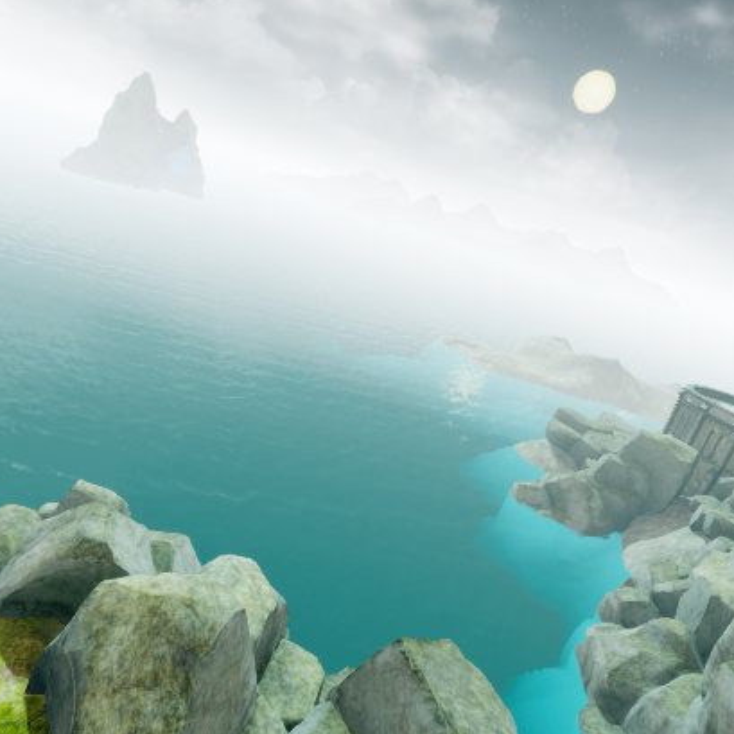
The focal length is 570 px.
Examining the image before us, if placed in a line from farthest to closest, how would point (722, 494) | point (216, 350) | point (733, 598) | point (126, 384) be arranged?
point (216, 350), point (126, 384), point (722, 494), point (733, 598)

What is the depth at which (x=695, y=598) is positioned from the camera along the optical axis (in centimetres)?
3114

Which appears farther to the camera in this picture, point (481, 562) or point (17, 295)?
point (17, 295)

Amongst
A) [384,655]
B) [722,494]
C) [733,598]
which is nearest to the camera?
[384,655]

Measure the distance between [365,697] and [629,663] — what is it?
60.9 feet

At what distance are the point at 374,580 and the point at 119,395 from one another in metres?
33.8

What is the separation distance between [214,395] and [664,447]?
45.8m

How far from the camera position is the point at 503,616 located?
44.3m

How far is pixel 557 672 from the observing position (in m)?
31.1

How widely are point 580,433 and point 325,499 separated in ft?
88.8

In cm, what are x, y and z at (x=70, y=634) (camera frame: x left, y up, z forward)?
(684, -619, 1298)

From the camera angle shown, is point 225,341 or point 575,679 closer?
point 575,679

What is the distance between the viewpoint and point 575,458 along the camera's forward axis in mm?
56357

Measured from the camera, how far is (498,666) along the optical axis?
42.9 metres

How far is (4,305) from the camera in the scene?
236 ft

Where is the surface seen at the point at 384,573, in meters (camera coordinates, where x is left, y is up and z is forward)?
(-1.67, -20.53, 57.02)

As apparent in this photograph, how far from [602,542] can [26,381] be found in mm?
60291

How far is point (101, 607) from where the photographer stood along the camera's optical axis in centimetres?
1326

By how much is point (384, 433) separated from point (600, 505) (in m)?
27.7

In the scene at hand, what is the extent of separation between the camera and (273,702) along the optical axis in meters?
15.8

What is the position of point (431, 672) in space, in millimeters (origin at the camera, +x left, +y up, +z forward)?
(-1682, -8108, 15316)

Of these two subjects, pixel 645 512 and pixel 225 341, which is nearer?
pixel 645 512

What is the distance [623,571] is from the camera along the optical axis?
42.4m
